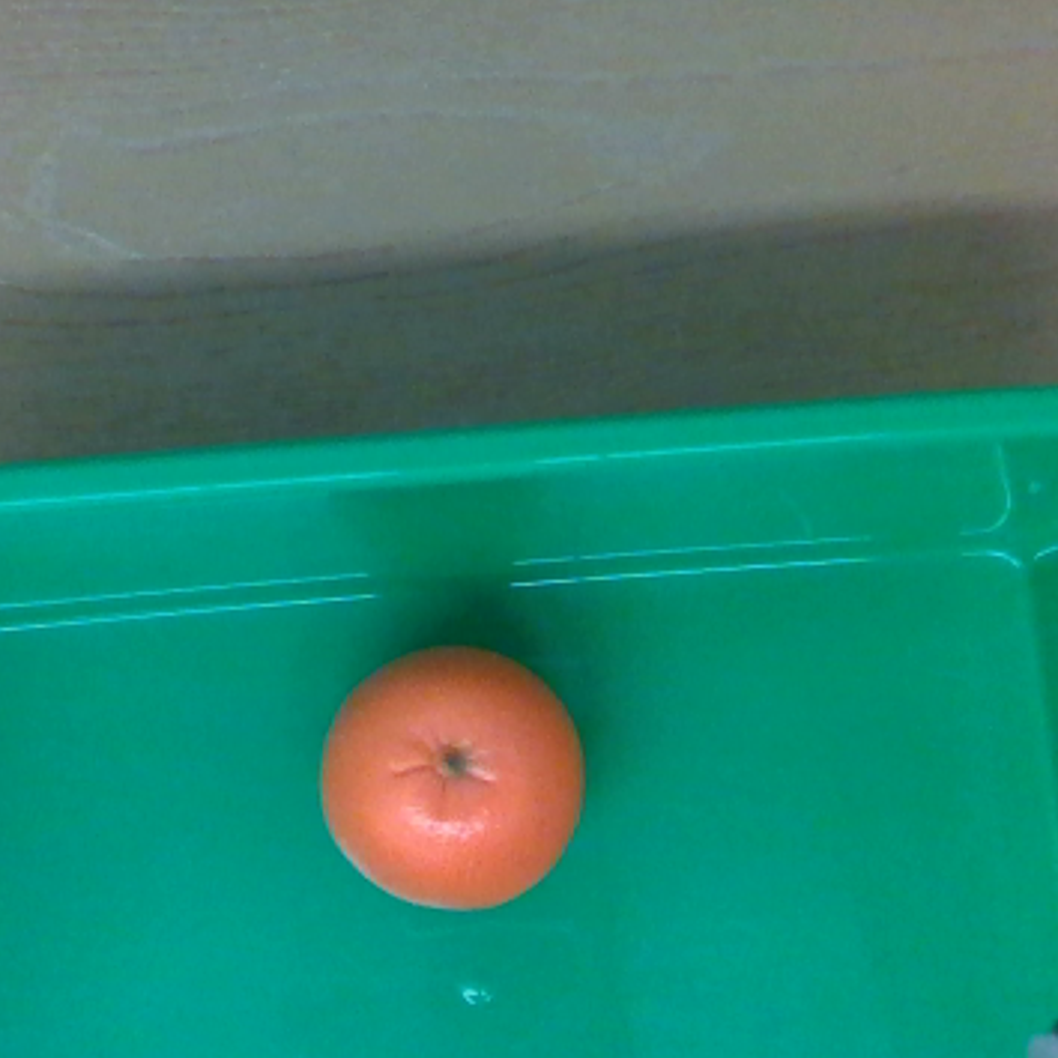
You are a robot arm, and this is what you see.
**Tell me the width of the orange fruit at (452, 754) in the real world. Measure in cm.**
Approximately 6.9 cm.

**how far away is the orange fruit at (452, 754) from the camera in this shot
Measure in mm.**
Roughly 470 mm from the viewpoint.

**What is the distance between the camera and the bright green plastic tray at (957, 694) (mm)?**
Roughly 539 mm.

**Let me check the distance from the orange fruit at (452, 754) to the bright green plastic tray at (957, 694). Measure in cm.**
It's about 16.4 cm.

